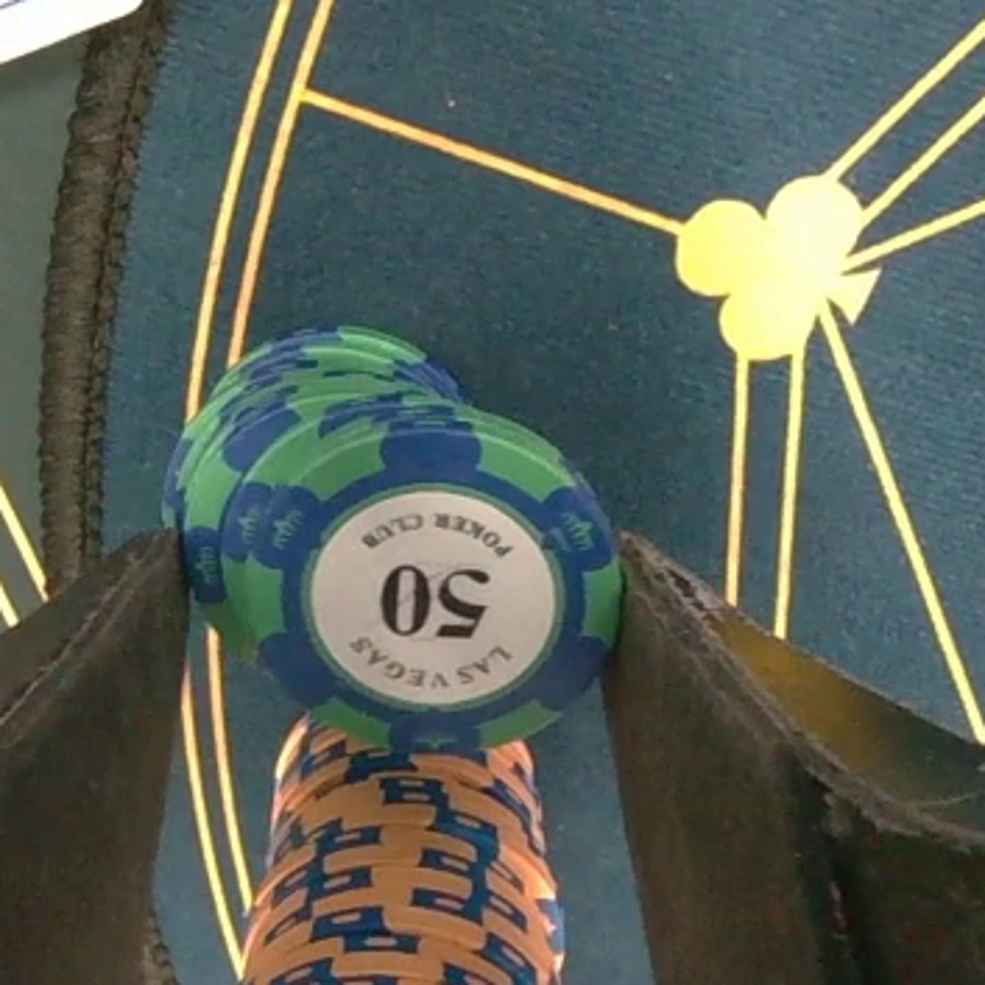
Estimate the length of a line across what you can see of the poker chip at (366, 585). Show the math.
Physical size ≈ 3.8 cm
Endpoints: (290, 692), (490, 413)
Size in the image = √((490 − 290)² + (692 − 413)²) = 343 px
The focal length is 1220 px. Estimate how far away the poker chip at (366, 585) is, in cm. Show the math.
Distance from the camera = focal length × physical size / size in the image = 1220 × 3.8 / 343 = 13.5 cm
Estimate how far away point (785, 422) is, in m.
0.161
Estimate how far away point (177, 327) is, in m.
0.163
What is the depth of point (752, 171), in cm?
14.9
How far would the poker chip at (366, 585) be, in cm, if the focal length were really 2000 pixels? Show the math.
Distance from the camera = focal length × physical size / size in the image = 2000 × 3.8 / 343 = 22.2 cm
